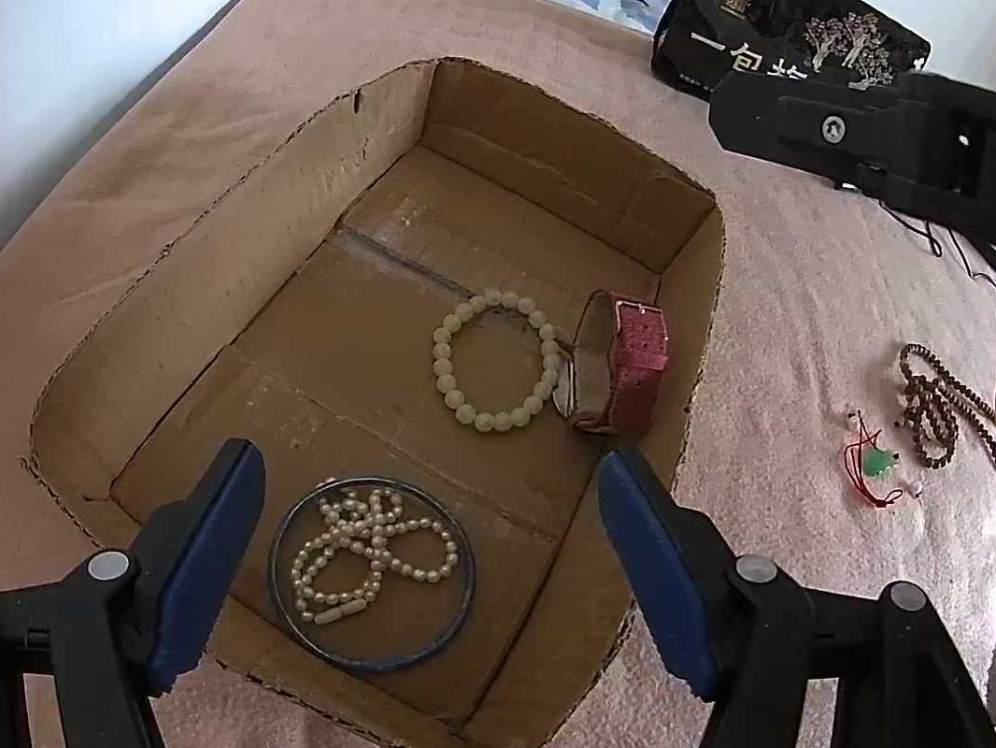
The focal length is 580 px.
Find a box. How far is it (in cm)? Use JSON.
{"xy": [281, 325], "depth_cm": 23.4}
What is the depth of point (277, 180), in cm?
21.5
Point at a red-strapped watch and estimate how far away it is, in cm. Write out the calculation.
Position in the image: (613, 376)
Edge pixels: (596, 433), (636, 300)
Span in the image = √((636 − 596)² + (433 − 300)²) = 139 px
Physical span ≈ 5.0 cm
Distance = focal length × physical span ÷ span in the image = 580 × 5.0 ÷ 139 = 20.9 cm
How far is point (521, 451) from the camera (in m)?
0.217
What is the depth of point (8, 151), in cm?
23.9
